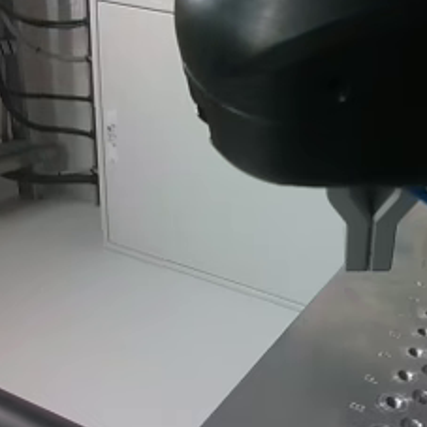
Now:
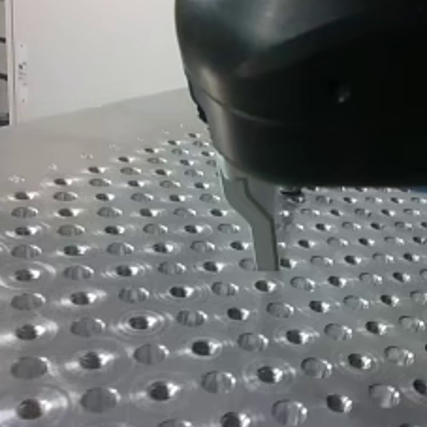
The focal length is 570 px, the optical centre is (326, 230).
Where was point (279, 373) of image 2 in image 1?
out of view
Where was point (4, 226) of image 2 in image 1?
out of view
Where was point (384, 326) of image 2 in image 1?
out of view
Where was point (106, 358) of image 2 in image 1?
out of view
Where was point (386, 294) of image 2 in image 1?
out of view
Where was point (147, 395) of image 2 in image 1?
out of view
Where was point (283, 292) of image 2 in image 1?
out of view
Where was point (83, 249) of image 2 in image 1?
out of view
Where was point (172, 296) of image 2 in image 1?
out of view
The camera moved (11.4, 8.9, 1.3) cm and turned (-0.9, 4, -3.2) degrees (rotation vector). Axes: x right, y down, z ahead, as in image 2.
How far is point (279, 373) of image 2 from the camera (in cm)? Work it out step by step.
In image 1: out of view, so can't triangulate
Estimated depth ~ 15.6 cm
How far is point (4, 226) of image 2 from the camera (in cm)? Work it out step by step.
In image 1: out of view, so can't triangulate
Estimated depth ~ 19.4 cm
